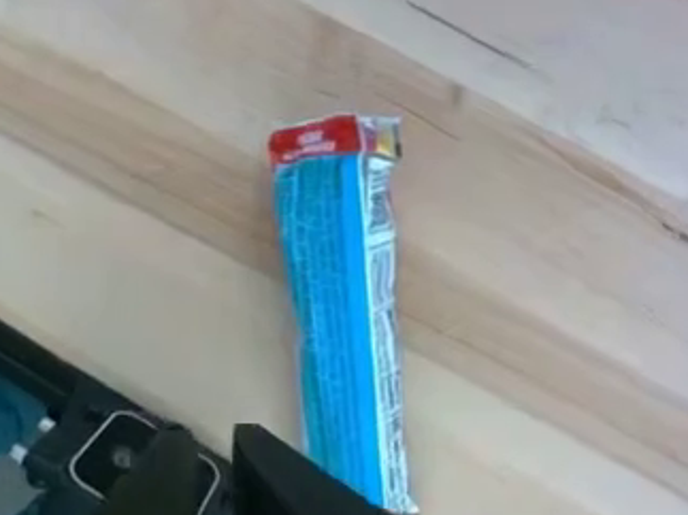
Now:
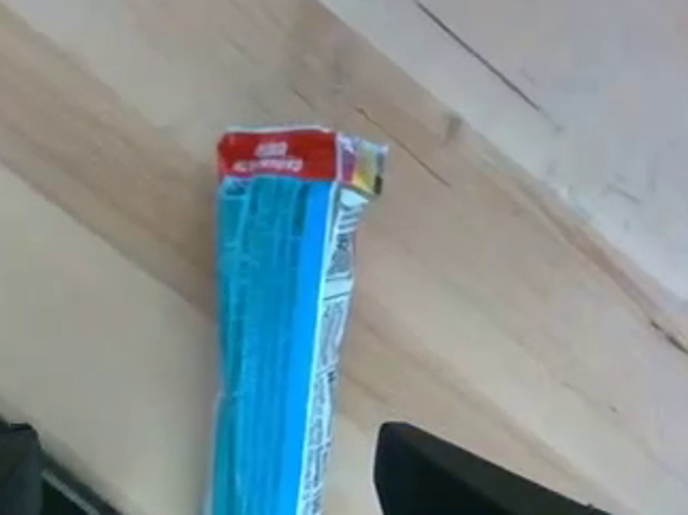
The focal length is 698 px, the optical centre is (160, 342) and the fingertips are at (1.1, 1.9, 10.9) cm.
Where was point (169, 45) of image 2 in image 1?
[216, 73]
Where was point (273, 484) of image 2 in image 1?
[354, 412]
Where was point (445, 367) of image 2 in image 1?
[485, 292]
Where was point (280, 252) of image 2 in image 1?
[327, 215]
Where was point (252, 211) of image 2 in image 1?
[301, 187]
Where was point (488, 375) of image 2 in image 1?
[526, 293]
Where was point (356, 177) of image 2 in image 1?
[379, 146]
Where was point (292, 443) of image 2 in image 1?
[364, 374]
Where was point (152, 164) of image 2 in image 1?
[216, 167]
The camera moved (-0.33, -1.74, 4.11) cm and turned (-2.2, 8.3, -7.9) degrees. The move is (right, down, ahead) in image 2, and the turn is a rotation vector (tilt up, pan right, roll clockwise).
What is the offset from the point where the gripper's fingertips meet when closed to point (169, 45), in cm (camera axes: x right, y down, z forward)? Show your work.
Same point in image 1: (216, 73)
Lens distortion: small, but the shift is too small to rely on once the turn is undone
Depth by eye: about 16.2 cm
Right of the camera = (x - centre x) * depth / focal length = (169 - 160) * 16.2 / 698 = 0.2 cm
Down from the camera = (y - centre y) * depth / focal length = (45 - 342) * 16.2 / 698 = -6.9 cm
From the fingertips = (right, down, depth) - fingertips = (0.2, -6.9, 16.2) - (1.1, 1.9, 10.9) = (-0.9, -8.8, 5.3) cm
Between the fingers? no
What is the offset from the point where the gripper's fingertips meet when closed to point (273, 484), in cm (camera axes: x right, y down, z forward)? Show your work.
Same point in image 1: (354, 412)
Lens distortion: small
Corrected for the turn = (354, 412) rotated by (2.2, -8.3, 7.9) degrees = (239, 402)
Parallax in y = 402 - 484 = -82 px
Pixels from centre = 402 - 342 = 60 px
Depth = (focal length * move down - pixels from centre * move ahead) / parallax = (698 * (-1.74) - 60 * 4.11) / (-82) = (-1214.52 - 246.6) / (-82) = -1461.12 / (-82) = 17.8 cm
Right of the camera = (x - centre x) * depth / focal length = (273 - 160) * 17.8 / 698 = 2.9 cm
Down from the camera = (y - centre y) * depth / focal length = (484 - 342) * 17.8 / 698 = 3.6 cm
From the fingertips = (right, down, depth) - fingertips = (2.9, 3.6, 17.8) - (1.1, 1.9, 10.9) = (1.8, 1.7, 6.9) cm
Between the fingers? no
